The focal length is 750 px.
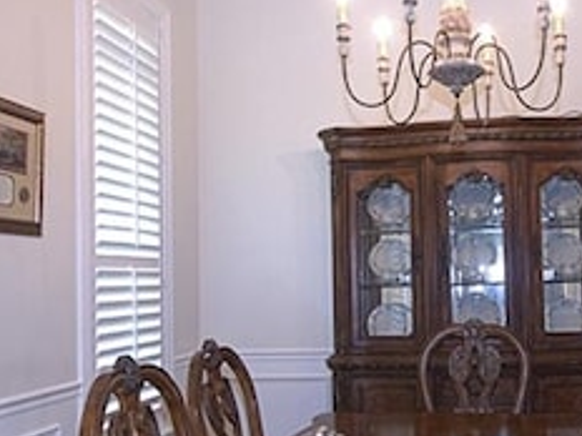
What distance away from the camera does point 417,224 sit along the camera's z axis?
3.71 meters

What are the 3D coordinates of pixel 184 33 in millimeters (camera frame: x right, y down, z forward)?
(-548, -1005, 4306)

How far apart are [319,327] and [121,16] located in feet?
6.12

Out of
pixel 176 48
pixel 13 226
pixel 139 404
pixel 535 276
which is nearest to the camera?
pixel 139 404

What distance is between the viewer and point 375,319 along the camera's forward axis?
3.84 m

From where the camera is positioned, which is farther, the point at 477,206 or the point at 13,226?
the point at 477,206

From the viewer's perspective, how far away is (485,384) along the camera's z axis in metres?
2.57

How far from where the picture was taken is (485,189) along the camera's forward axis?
3.74 m

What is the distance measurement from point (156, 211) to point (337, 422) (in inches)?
72.1

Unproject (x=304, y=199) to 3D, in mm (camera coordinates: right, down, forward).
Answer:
(102, -101, 4249)

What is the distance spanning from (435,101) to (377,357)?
1.44m

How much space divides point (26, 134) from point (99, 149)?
1.71 feet

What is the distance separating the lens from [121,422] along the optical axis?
5.39ft

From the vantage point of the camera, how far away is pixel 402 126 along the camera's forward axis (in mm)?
3620

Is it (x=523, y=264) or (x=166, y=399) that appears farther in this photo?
(x=523, y=264)

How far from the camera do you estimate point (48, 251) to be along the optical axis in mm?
3013

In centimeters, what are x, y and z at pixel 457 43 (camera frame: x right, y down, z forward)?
(50, -51, 215)

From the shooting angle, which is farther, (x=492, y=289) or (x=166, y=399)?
(x=492, y=289)

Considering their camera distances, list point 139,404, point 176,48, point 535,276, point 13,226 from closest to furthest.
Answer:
point 139,404 < point 13,226 < point 535,276 < point 176,48

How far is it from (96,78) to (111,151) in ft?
1.03

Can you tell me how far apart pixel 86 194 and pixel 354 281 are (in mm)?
1344

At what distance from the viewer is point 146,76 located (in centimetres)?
386

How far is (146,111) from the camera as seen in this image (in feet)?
12.6
